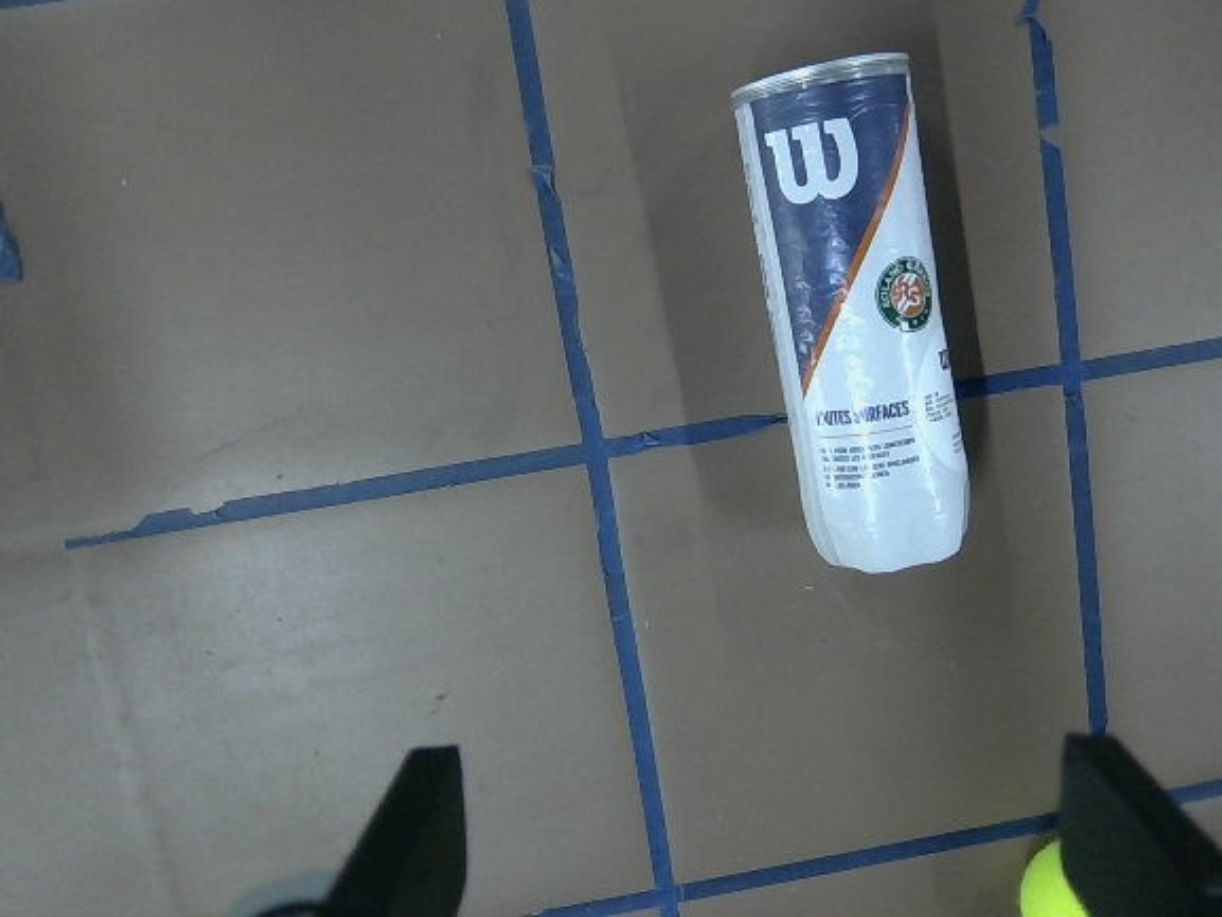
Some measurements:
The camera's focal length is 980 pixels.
[INFO] the can_width: 70 mm
[INFO] the can size along longest axis: 209 mm
